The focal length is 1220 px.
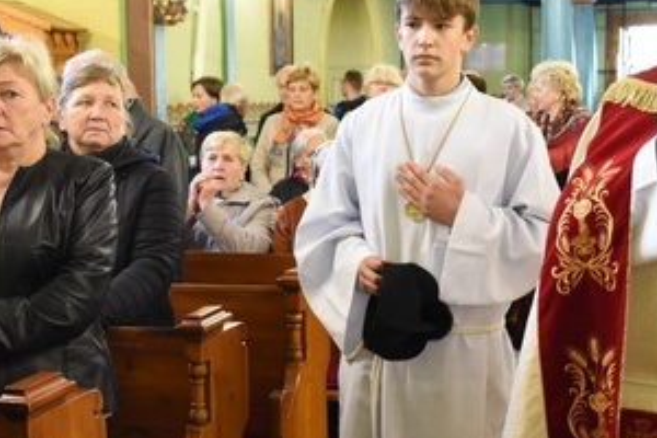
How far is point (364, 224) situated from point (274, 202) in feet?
6.60

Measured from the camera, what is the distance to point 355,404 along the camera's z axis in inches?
118

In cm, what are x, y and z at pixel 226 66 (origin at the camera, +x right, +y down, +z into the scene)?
(-88, -130, 1058)

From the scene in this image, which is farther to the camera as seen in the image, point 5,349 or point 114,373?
point 114,373

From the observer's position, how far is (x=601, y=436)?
225 cm

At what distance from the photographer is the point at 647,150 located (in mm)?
2187

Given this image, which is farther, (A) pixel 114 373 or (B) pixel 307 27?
(B) pixel 307 27

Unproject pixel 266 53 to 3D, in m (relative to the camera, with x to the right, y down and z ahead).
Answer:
(-0.60, -1.57, 11.75)

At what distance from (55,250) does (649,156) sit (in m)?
1.28

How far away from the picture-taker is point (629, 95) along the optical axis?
2371mm

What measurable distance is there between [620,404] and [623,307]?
0.62ft

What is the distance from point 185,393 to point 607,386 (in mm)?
1335

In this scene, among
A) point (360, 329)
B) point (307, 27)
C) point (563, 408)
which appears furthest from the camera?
point (307, 27)

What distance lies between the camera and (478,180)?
295 cm

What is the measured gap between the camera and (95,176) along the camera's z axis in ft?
9.03

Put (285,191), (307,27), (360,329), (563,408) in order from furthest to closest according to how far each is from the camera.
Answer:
1. (307,27)
2. (285,191)
3. (360,329)
4. (563,408)

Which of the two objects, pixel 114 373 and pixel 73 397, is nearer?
pixel 73 397

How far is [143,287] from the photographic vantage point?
3.32m

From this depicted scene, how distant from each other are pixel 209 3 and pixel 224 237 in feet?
19.1

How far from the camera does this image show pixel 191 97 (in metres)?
9.84

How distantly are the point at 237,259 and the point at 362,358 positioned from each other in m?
1.70

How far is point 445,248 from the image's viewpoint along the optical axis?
2.88m

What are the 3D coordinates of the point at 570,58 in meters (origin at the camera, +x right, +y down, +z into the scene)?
(2.76, -1.83, 14.09)
